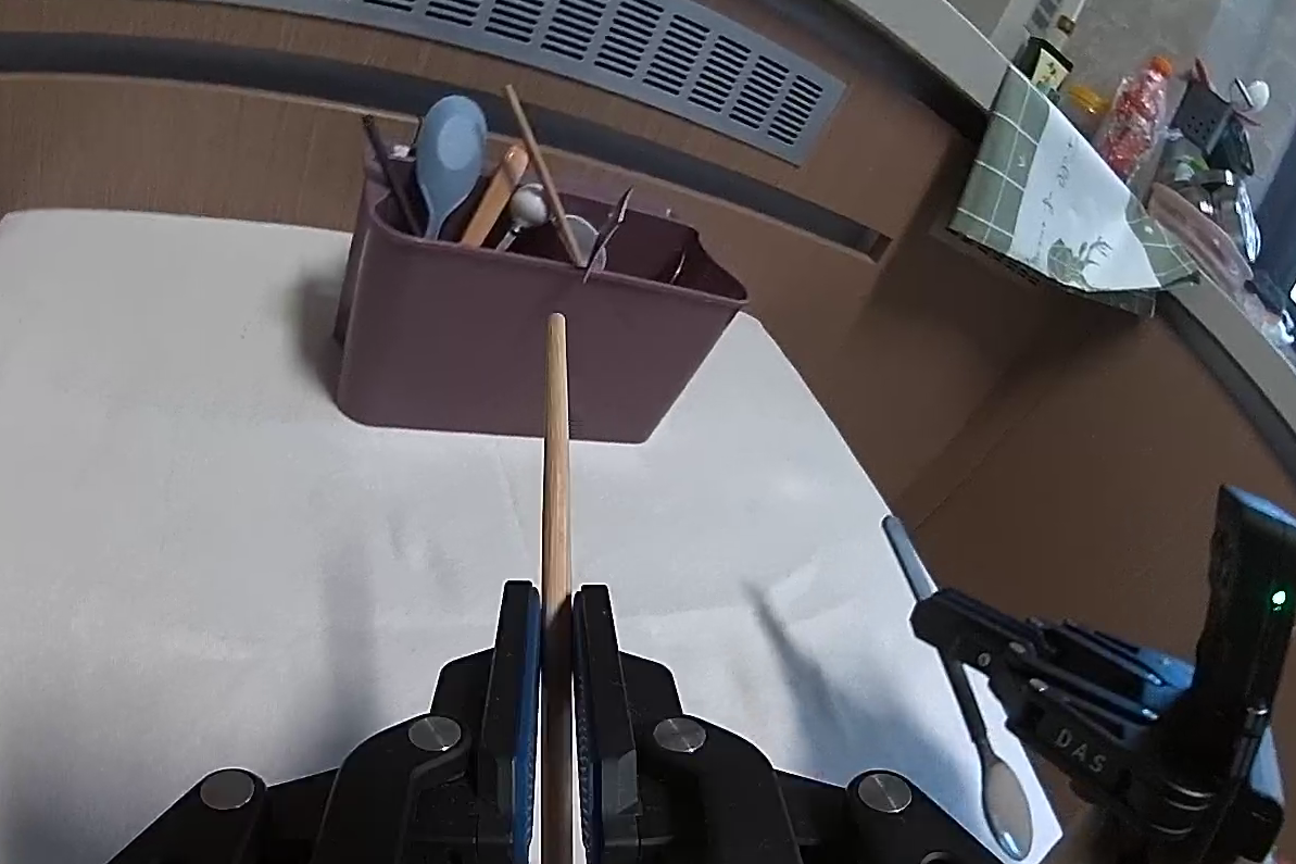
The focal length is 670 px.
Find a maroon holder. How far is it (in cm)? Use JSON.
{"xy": [442, 326], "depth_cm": 27.6}
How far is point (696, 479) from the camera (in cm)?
37.0
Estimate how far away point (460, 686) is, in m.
0.09
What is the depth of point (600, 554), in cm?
30.4
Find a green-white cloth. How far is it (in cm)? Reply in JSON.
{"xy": [1046, 203], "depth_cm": 50.8}
